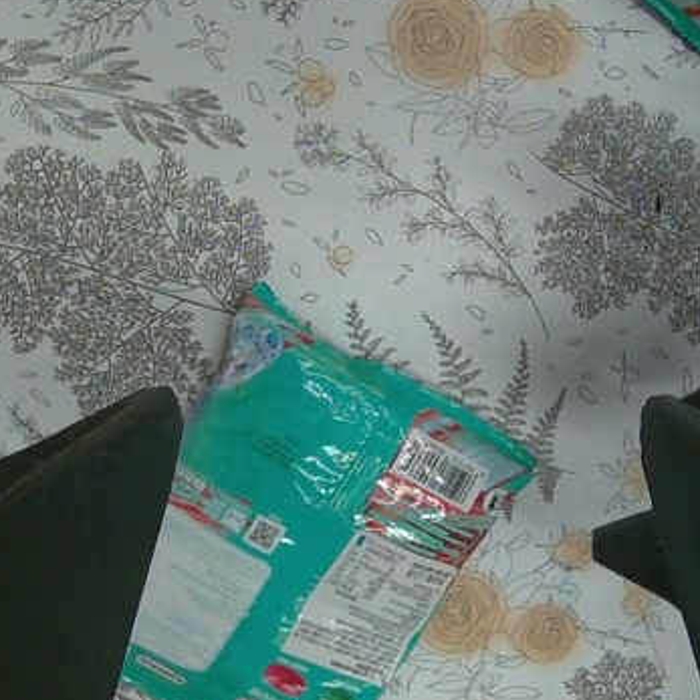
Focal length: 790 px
How much more must the gripper move forward for its fingers to be level with the teal candy bag at (337, 487)?
[A] 0.020 meters [B] 0.029 meters [C] 0.041 meters [D] 0.059 meters

[D]

For alignment with the teal candy bag at (337, 487), what lateral step should the arm take?
[A] right 0.027 meters [B] left 0.027 meters

[B]

